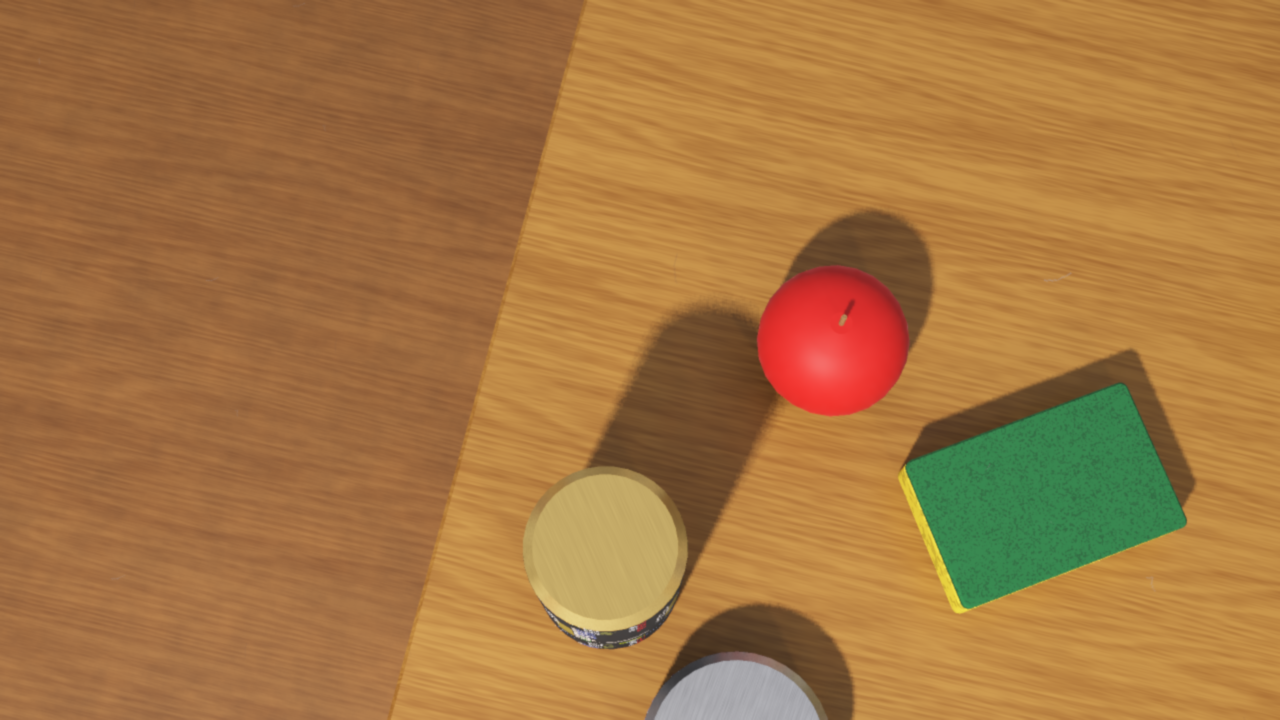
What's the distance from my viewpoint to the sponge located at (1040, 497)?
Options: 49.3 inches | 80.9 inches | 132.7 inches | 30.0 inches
30.0 inches
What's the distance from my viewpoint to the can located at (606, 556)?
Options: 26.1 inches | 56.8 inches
26.1 inches
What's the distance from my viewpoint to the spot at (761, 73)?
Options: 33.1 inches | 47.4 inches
33.1 inches
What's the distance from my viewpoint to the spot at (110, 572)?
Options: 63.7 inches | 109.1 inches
63.7 inches
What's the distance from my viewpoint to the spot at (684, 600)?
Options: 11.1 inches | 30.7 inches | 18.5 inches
30.7 inches
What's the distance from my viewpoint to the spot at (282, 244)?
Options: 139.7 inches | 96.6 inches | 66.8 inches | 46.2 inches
66.8 inches
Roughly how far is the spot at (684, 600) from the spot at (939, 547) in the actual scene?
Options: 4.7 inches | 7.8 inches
4.7 inches
